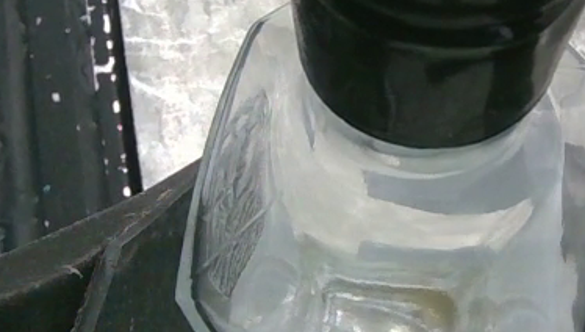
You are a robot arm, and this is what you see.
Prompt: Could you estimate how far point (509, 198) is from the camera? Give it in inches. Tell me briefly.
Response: Point (509, 198) appears at a camera distance of 4.0 inches.

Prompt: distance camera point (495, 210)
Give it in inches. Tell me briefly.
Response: The camera sees point (495, 210) at a depth of 4.0 inches.

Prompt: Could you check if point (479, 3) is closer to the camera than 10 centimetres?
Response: Yes

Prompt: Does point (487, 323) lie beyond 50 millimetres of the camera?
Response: Yes

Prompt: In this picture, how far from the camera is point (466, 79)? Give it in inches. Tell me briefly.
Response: Looking through the camera, point (466, 79) is about 3.1 inches away.

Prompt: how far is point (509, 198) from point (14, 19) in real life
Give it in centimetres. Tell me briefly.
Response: Between point (14, 19) and point (509, 198), the distance is 31.3 centimetres.

